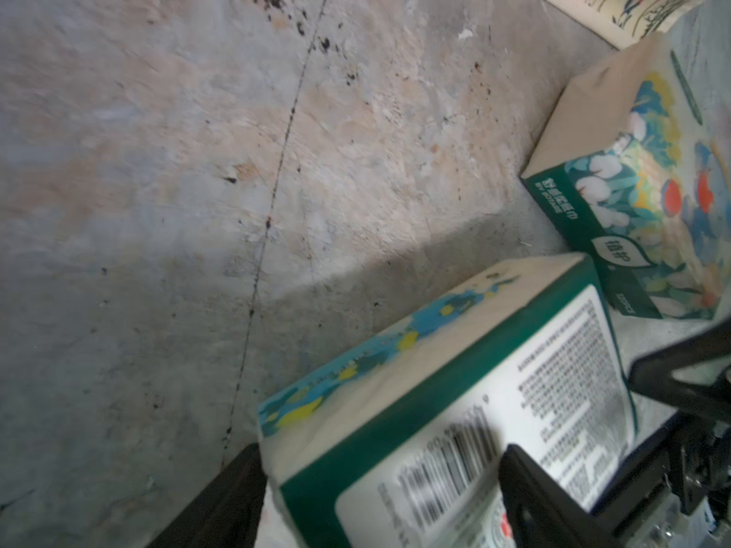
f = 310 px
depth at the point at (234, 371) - 11.9 centimetres
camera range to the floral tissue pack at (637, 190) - 14.8 centimetres
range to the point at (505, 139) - 18.1 centimetres
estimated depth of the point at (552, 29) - 20.1 centimetres
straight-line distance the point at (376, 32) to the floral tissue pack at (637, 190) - 14.8 centimetres
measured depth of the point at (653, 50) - 15.5 centimetres
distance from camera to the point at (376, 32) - 14.7 centimetres
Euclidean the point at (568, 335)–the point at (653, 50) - 15.9 centimetres
